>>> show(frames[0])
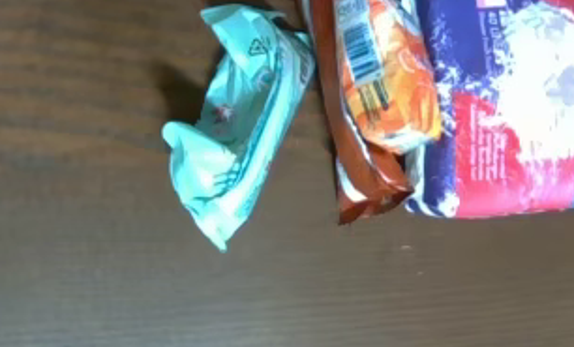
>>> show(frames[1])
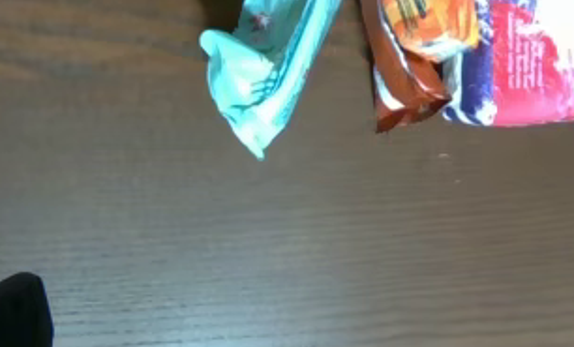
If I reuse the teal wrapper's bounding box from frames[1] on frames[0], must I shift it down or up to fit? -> Down.
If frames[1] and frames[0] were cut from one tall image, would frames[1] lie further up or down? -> Down.
